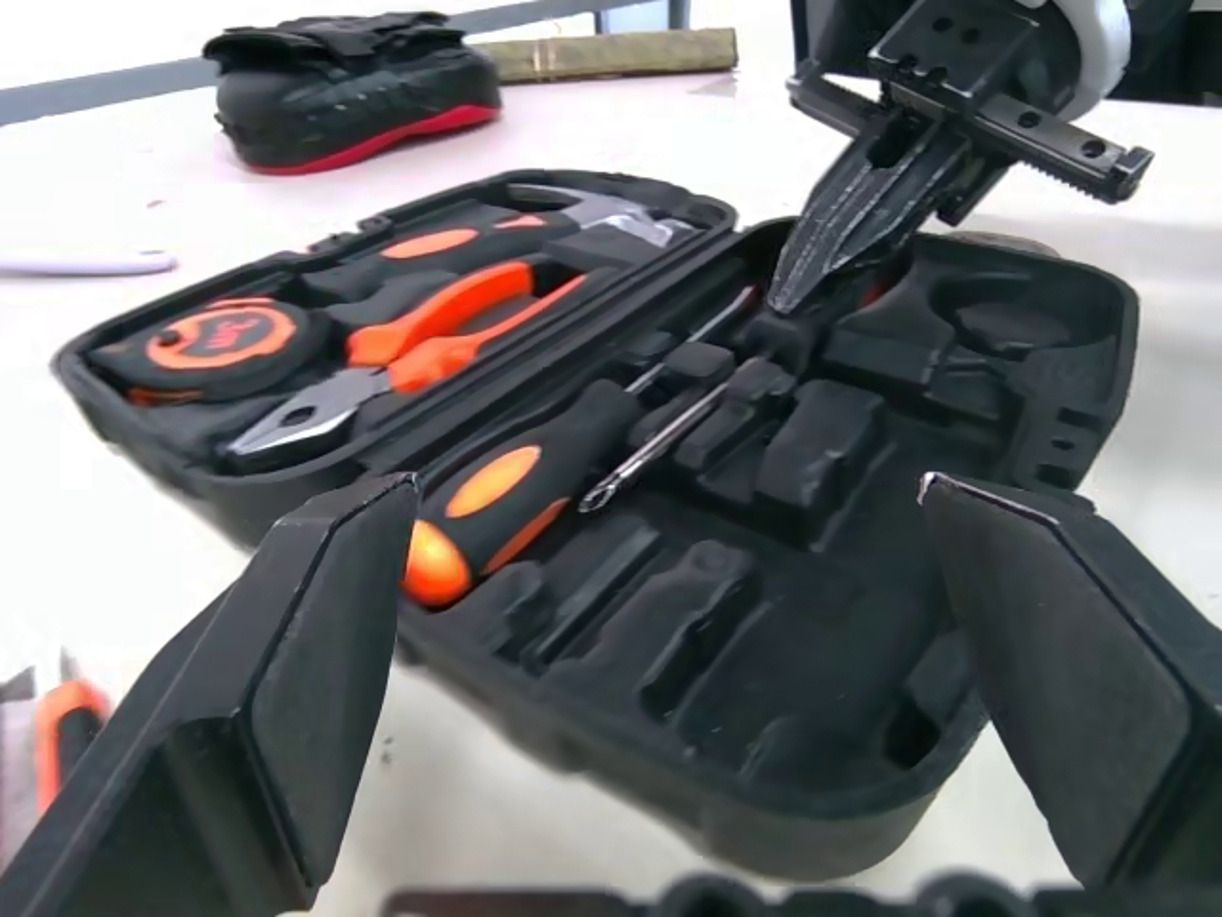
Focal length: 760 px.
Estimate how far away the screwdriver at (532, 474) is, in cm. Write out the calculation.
Physical span ≈ 2.2 cm
Edge pixels: (508, 442), (559, 511)
Span in pixels = √((559 - 508)² + (511 - 442)²) = 86 px
Depth = focal length × physical span / span in pixels = 760 × 2.2 / 86 = 19.4 cm
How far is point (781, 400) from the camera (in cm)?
21.5
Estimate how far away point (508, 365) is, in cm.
21.8
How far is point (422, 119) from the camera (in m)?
0.527
